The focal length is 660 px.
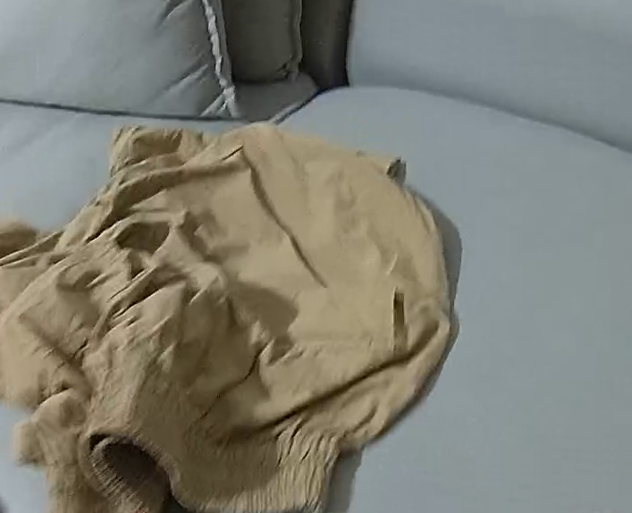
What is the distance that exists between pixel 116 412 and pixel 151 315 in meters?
0.057

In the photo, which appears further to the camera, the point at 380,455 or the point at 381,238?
the point at 381,238

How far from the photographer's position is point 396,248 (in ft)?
1.266

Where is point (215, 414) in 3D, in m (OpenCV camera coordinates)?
(-0.047, 0.072, 0.301)

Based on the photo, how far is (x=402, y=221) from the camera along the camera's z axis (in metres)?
0.400

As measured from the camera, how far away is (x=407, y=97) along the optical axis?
0.581 meters

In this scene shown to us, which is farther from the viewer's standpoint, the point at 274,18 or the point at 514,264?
the point at 274,18

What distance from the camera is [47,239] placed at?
0.447m

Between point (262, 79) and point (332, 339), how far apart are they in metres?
0.373

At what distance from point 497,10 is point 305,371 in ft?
1.257

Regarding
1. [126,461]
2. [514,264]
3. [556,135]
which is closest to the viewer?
[126,461]

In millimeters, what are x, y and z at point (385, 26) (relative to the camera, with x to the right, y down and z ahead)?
(63, -223, 609)

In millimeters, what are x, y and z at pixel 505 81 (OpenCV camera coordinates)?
(162, -158, 556)

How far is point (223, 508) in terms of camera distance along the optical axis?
281mm

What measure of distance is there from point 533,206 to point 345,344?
18.0cm

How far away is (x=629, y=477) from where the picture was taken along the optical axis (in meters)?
0.271

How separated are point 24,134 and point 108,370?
1.545 ft

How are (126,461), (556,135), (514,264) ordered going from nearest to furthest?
(126,461) < (514,264) < (556,135)

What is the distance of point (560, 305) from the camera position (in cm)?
36.1

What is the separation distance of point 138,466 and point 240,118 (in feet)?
1.284

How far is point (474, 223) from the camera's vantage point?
427 millimetres

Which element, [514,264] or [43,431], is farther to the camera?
[514,264]

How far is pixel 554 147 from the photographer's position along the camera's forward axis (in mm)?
486
